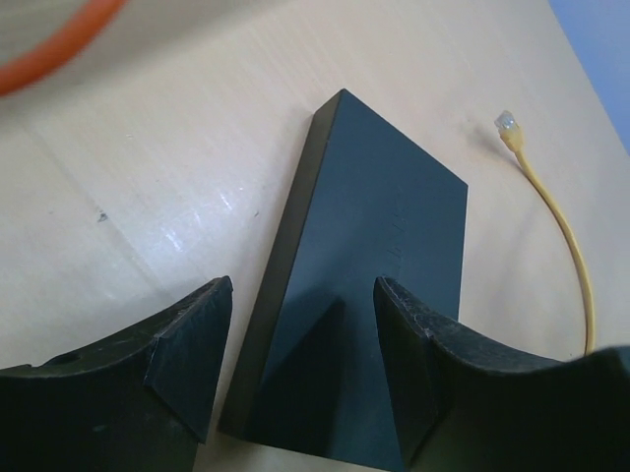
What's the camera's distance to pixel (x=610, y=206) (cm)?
43.8
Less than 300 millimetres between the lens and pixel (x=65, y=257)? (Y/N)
Y
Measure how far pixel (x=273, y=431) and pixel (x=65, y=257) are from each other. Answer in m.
0.089
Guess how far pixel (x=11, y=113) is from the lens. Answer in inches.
4.9
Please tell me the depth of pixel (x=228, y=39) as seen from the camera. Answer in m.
0.183
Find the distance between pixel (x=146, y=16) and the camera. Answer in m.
0.161
